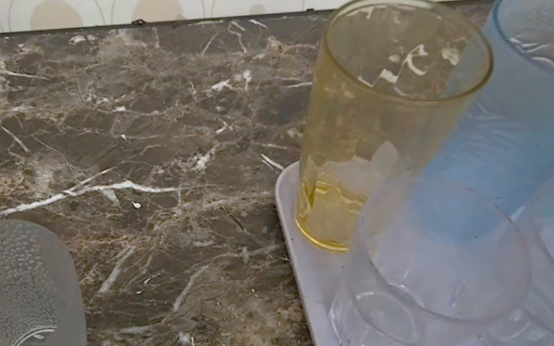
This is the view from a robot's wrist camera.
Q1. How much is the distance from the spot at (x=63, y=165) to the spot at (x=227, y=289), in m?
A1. 0.172 meters

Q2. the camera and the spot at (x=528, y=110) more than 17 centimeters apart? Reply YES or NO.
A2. YES

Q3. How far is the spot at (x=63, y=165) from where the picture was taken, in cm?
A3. 37.3 centimeters

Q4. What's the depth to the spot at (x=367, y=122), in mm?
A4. 261 millimeters

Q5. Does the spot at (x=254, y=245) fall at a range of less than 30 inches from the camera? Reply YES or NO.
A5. YES

